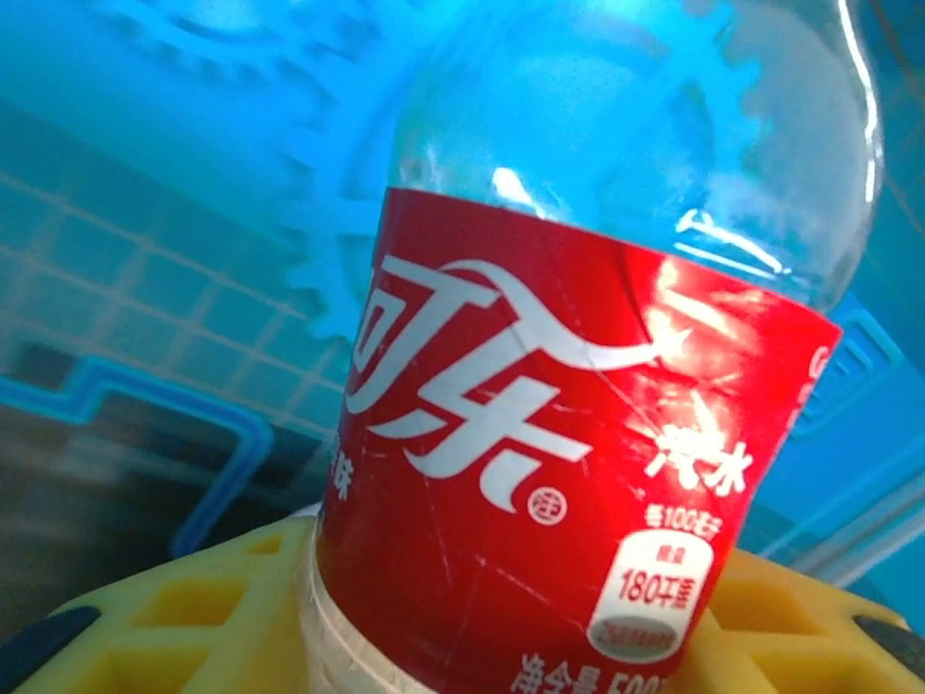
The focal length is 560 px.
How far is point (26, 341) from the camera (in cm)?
28.4
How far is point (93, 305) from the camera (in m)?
0.283
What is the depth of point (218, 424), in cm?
34.7
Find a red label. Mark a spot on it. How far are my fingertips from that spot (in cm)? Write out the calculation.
Where the fingertips would meet: at (470, 553), depth ≈ 9.3 cm
Red label: at (573, 401), depth ≈ 5.2 cm
Ahead = object depth − fingertip depth = 5.2 − 9.3 = -4.1 cm
Right of the fingertips ≈ 0.9 cm
Down from the fingertips ≈ -2.9 cm
Total distance = √(ahead² + right² + down²) = √((-4.1)² + 0.9² + (-2.9)²) = 5.1 cm
